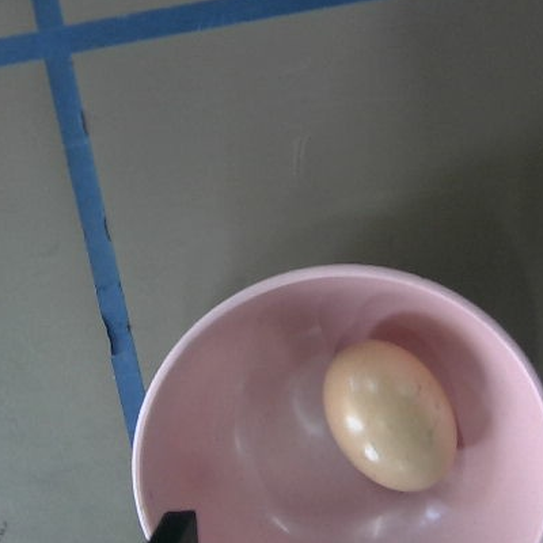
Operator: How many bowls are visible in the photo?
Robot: One bowl
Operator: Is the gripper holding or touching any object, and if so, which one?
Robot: The gripper does not appear to be holding anything, although only a small dark part near the bottom edge is visible.
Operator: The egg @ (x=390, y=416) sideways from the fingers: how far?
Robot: Maybe 0.6 cm right.
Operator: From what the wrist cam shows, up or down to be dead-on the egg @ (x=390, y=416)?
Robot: That's a move up.
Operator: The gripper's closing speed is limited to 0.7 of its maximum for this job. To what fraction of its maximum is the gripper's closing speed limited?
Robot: 0.7 of its maximum
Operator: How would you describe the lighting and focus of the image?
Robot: The lighting is somewhat dim, with bright reflections on the glossy surfaces, and the image is slightly soft.
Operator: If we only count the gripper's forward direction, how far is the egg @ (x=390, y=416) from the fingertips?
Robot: Roughly 5.3 cm.
